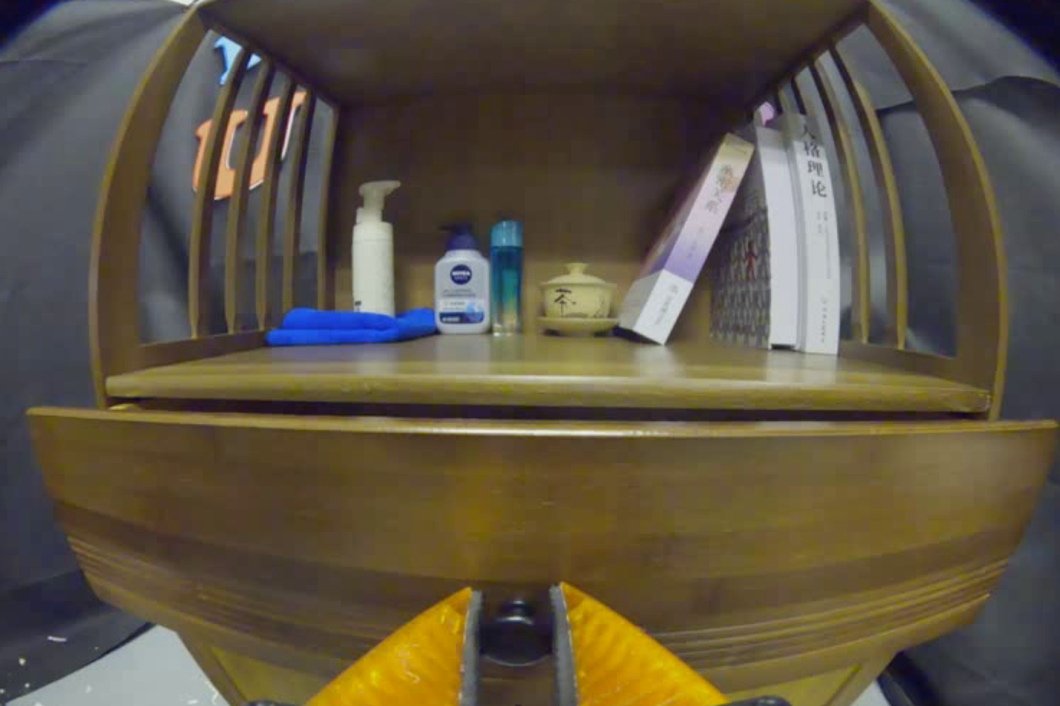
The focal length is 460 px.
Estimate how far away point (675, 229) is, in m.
0.375
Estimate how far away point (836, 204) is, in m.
0.309
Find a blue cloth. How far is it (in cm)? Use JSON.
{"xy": [312, 328], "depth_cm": 39.8}
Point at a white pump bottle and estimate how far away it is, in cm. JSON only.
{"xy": [370, 259], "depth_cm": 44.5}
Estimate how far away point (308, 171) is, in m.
0.460
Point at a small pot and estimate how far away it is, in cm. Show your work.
Location: (576, 295)
Edge pixels: (541, 290), (614, 290)
Apparent span = 614 − 541 = 73 px
Actual span ≈ 7.4 cm
Depth = focal length × actual span ÷ apparent span = 460 × 7.4 ÷ 73 = 46.6 cm
